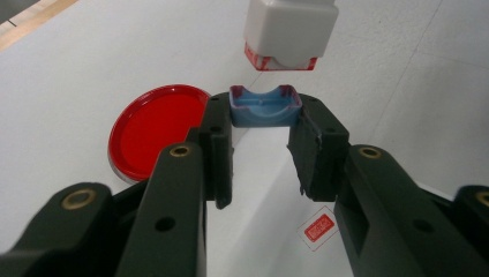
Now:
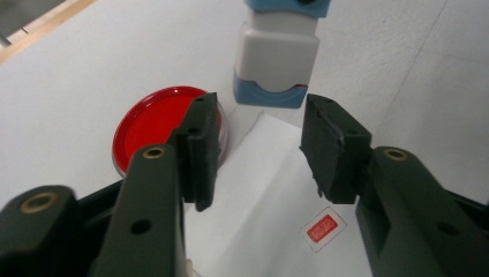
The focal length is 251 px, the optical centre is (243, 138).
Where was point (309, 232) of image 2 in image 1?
[306, 231]
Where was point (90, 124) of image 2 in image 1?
[85, 122]
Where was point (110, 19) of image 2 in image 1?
[103, 14]
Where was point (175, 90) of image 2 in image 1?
[172, 89]
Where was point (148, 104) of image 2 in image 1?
[143, 103]
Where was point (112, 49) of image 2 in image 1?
[106, 45]
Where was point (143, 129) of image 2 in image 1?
[140, 129]
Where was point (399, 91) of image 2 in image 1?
[394, 92]
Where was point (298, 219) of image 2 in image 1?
[295, 219]
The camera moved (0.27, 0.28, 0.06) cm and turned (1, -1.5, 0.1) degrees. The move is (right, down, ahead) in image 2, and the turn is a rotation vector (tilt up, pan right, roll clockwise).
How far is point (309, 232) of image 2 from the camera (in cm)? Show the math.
Same point in image 1: (306, 231)
Lens distortion: small
Without the rotation = (306, 231) rotated by (-1, 1.5, -0.1) degrees = (314, 237)
Parallax in x = 314 - 309 = 5 px, too small to triangulate
Estimated depth ≈ 12.5 cm
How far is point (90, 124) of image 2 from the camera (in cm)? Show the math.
Same point in image 1: (85, 122)
Lens distortion: small
Without the rotation = (85, 122) rotated by (-1, 1.5, -0.1) degrees = (94, 127)
Parallax in x = 94 - 90 = 4 px, too small to triangulate
Estimated depth ≈ 20.1 cm
